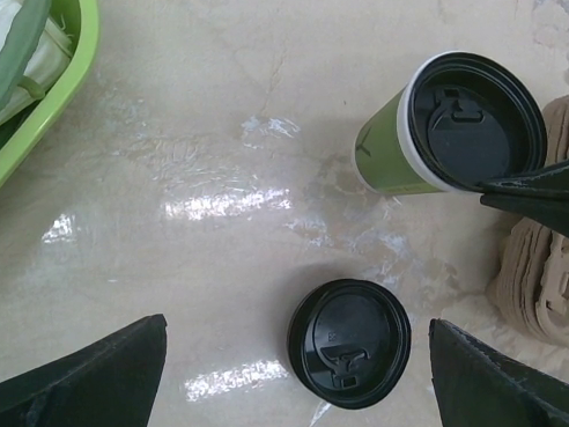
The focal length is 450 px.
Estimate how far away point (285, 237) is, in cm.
34.9
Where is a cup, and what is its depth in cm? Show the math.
Pixel: (464, 126)
Edge pixels: (446, 53), (451, 191)
Apparent size = √((451 − 446)² + (191 − 53)²) = 138 px
Actual size ≈ 8.4 cm
Depth = focal length × actual size ÷ apparent size = 450 × 8.4 ÷ 138 = 27.4 cm
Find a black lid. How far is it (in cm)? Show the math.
Pixel: (350, 329)
Edge pixels: (321, 397), (377, 285)
Apparent size = √((377 − 321)² + (397 − 285)²) = 125 px
Actual size ≈ 9.1 cm
Depth = focal length × actual size ÷ apparent size = 450 × 9.1 ÷ 125 = 32.8 cm
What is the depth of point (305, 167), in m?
0.355
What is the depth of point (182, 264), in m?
0.322
